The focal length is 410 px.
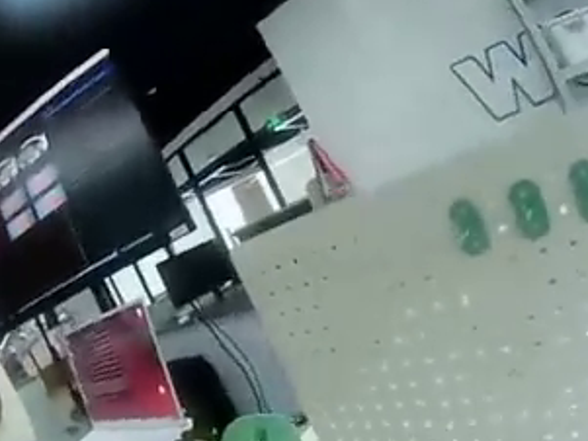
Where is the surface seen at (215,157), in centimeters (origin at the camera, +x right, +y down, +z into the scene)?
(-87.2, -73.2, 461.2)

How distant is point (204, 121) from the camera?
443.0 centimetres

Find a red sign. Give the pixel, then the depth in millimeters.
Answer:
(122, 363), 727 millimeters

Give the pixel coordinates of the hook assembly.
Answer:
(258, 440)

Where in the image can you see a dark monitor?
(49,221)

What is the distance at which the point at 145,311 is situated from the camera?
0.69 metres

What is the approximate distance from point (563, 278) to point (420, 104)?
2.59 meters

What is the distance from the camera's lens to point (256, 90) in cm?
407.3

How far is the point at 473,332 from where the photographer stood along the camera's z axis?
325 millimetres

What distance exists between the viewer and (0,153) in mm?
637

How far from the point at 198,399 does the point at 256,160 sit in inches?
102.69

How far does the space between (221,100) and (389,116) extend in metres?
2.11

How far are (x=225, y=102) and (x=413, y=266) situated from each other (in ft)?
13.58

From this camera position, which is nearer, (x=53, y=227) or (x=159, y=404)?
(x=53, y=227)

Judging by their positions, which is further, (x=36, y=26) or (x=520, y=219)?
(x=36, y=26)

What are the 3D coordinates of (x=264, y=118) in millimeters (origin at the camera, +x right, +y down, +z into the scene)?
(-283, -1048, 4119)

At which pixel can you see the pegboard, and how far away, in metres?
(587, 346), 0.264 metres

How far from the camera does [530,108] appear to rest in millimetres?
2281

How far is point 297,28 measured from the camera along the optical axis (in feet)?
9.41

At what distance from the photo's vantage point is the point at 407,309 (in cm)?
35.9

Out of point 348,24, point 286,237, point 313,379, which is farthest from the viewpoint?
point 348,24
